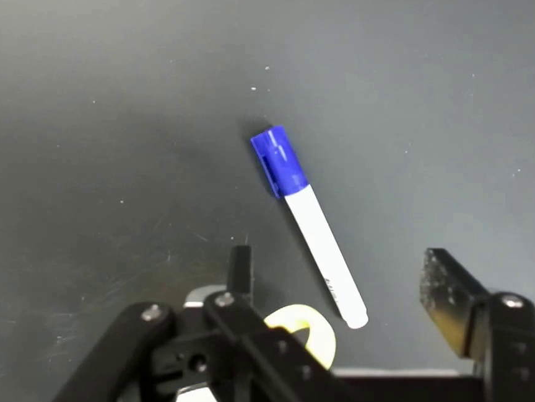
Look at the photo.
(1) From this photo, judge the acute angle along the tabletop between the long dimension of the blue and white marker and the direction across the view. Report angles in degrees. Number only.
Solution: 63
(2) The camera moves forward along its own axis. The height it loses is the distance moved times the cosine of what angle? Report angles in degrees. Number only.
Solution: 15
